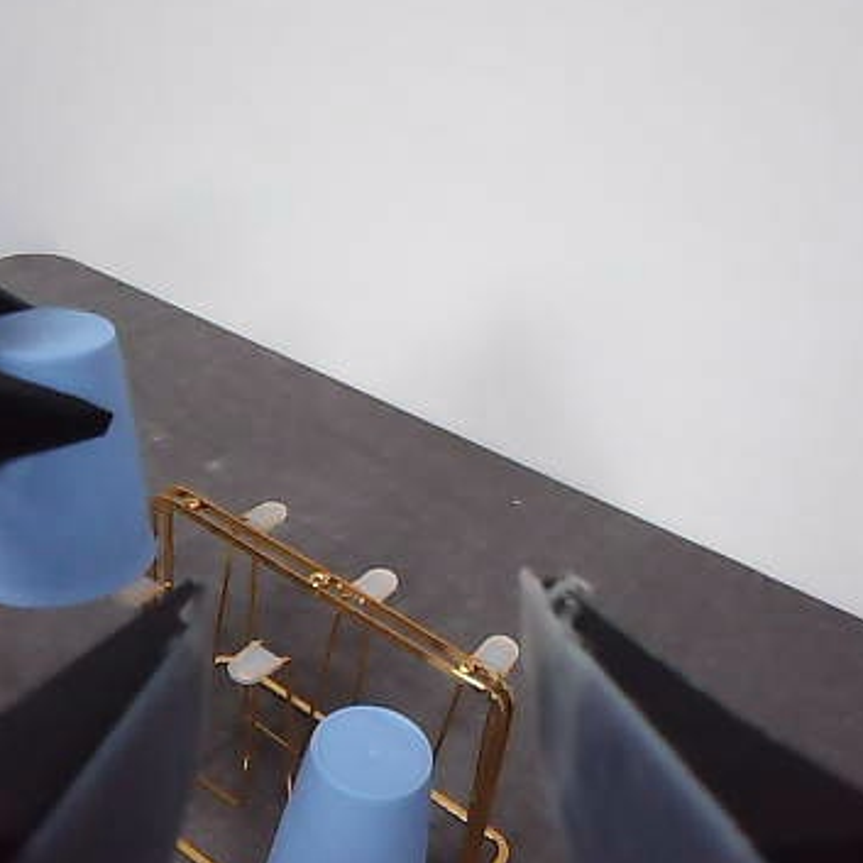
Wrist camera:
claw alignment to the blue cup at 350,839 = 2 centimetres to the left, 28 centimetres down
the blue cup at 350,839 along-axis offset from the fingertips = 26 centimetres
